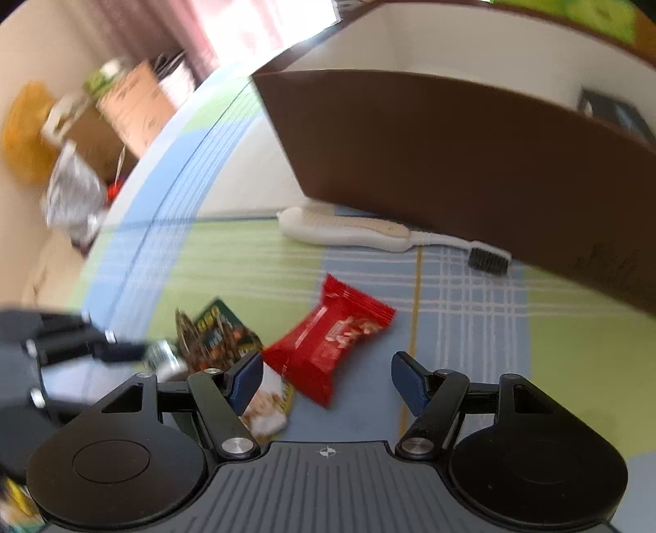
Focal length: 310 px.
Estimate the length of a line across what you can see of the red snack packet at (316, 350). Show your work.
Actual size ≈ 6.9 cm
Opposite edges: (291, 384), (361, 292)
Apparent size = √((361 - 291)² + (384 - 292)²) = 116 px
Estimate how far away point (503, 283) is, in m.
0.18
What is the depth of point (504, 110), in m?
0.10
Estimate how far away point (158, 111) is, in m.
0.99
